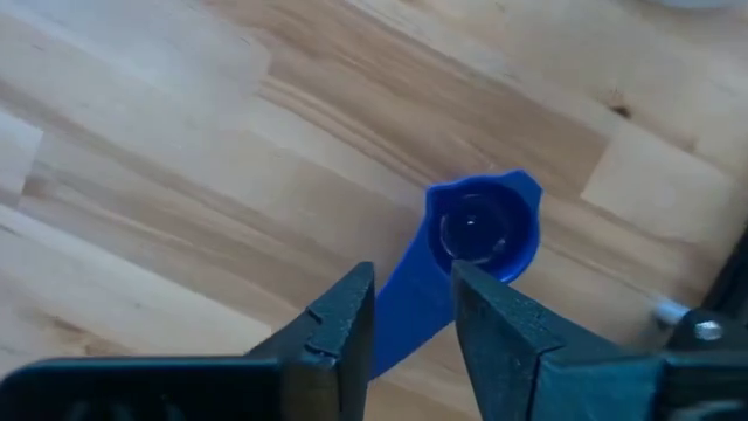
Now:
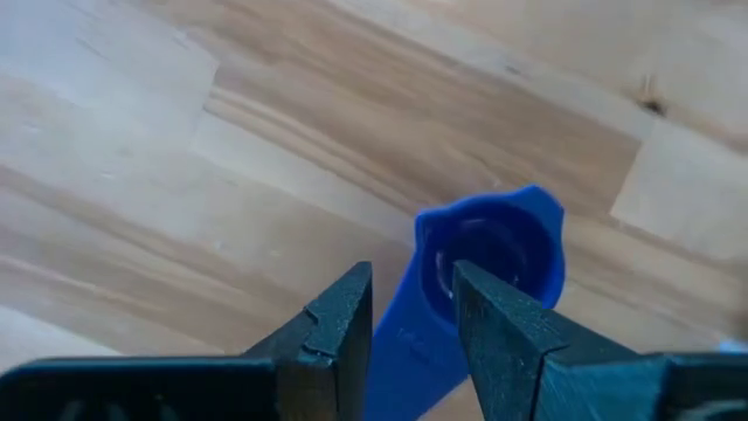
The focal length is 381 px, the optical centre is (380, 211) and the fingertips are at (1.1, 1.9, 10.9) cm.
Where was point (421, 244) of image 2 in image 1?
[429, 213]
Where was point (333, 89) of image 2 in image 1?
[365, 84]
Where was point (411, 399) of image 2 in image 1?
[416, 331]
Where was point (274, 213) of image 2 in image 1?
[308, 180]
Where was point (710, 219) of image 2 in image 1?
[659, 204]
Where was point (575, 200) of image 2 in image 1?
[552, 183]
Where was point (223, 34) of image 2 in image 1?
[278, 34]
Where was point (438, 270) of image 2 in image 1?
[441, 233]
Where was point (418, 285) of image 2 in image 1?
[426, 246]
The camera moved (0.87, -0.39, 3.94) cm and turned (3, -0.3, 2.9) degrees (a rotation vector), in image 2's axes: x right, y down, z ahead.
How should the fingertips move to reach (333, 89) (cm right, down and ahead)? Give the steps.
In image 1: (365, 84)
Lens distortion: small
Corrected for the turn = (365, 84) rotated by (-3, 0.3, -2.9) degrees = (361, 107)
Disparity in x = 361 − 333 = 28 px
Pixels from centre = 361 − 380 = -19 px
Depth = (focal length × move right − pixels from centre × move ahead) ÷ disparity = (381 × 0.87 − (-19) × 3.94) ÷ 28 = (331.47 − (-74.86)) ÷ 28 = 406.33 ÷ 28 = 14.5 cm
Right of the camera = (x − centre x) × depth ÷ focal length = (333 − 380) × 14.5 ÷ 381 = -1.8 cm
Down from the camera = (y − centre y) × depth ÷ focal length = (89 − 211) × 14.5 ÷ 381 = -4.6 cm
Offset = (right, down, depth) − fingertips = (-1.8, -4.6, 14.5) − (1.1, 1.9, 10.9) = (-2.9, -6.5, 3.6) cm
Between the fingers? no
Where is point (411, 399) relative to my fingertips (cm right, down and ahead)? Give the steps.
In image 1: (416, 331)
Lens distortion: small
Corrected for the turn = (416, 331) rotated by (-3, 0.3, -2.9) degrees = (425, 351)
Disparity in y = 351 − 399 = -48 px
Pixels from centre = 351 − 211 = 140 px
Depth = (focal length × move down − pixels from centre × move ahead) ÷ disparity = (381 × (-0.39) − 140 × 3.94) ÷ (-48) = (-148.59 − 551.6) ÷ (-48) = -700.19 ÷ (-48) = 14.6 cm
Right of the camera = (x − centre x) × depth ÷ focal length = (411 − 380) × 14.6 ÷ 381 = 1.2 cm
Down from the camera = (y − centre y) × depth ÷ focal length = (399 − 211) × 14.6 ÷ 381 = 7.2 cm
Offset = (right, down, depth) − fingertips = (1.2, 7.2, 14.6) − (1.1, 1.9, 10.9) = (0.1, 5.3, 3.7) cm
Between the fingers? no
